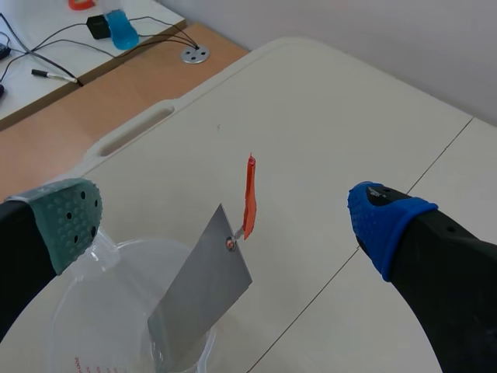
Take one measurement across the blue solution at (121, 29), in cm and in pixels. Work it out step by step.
Real size ~ 5.7 cm
Edges: (111, 35), (130, 25)
Apparent size = sqrt((130 - 111)**2 + (35 - 25)**2) = 21 px
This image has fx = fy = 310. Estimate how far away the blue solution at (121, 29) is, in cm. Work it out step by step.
Distance = focal length * real size / apparent size = 310 * 5.7 / 21 = 84.1 cm
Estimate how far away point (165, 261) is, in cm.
19.7
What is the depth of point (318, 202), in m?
0.290
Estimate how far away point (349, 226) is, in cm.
27.5
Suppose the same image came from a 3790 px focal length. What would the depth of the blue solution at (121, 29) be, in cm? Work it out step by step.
Distance = focal length * real size / apparent size = 3790 * 5.7 / 21 = 1028.7 cm
